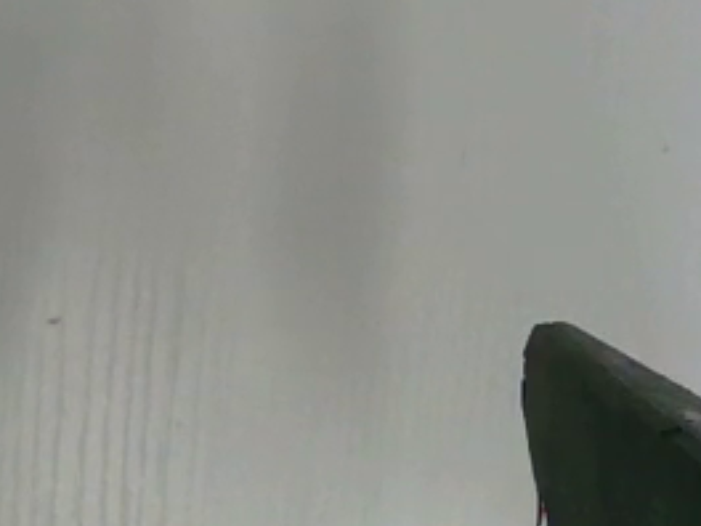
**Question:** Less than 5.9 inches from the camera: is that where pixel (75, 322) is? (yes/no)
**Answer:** no

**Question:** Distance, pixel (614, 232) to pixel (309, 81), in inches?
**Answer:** The 3D distance between pixel (614, 232) and pixel (309, 81) comes to 3.7 inches.

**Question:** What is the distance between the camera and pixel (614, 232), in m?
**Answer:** Pixel (614, 232) appears at a camera distance of 0.305 meters.

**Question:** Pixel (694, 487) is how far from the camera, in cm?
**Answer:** Looking through the camera, pixel (694, 487) is about 10.3 centimeters away.

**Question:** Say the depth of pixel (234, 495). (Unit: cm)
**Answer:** The camera is separated from pixel (234, 495) by 25.9 centimeters.

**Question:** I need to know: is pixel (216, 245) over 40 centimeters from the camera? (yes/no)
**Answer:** no

